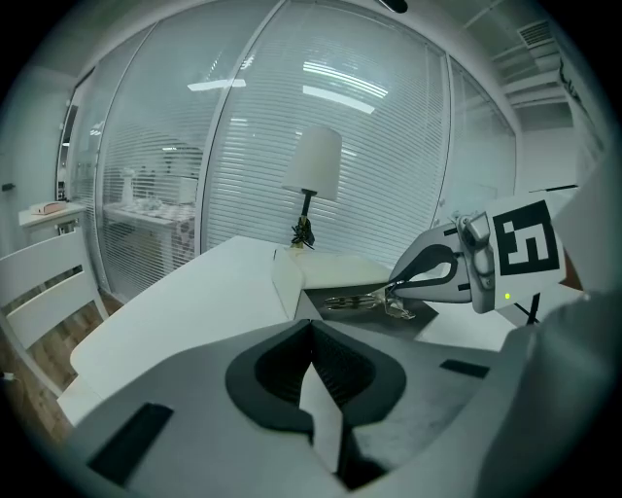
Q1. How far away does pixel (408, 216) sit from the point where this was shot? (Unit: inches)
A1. Its depth is about 24.6 in.

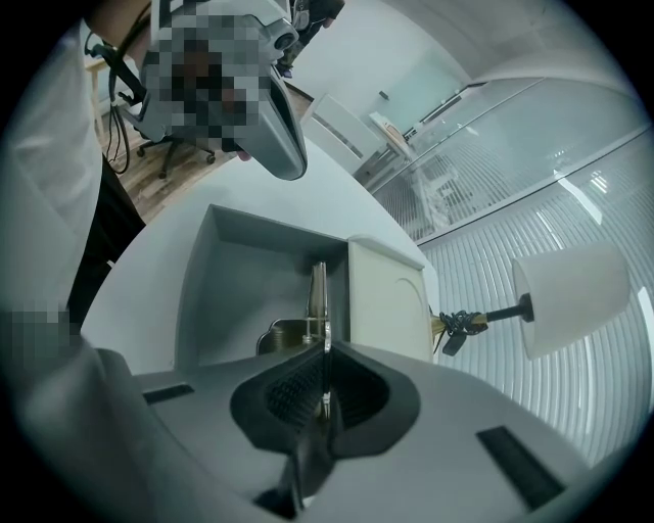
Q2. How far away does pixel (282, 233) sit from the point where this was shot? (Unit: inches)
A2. Its depth is about 5.7 in.

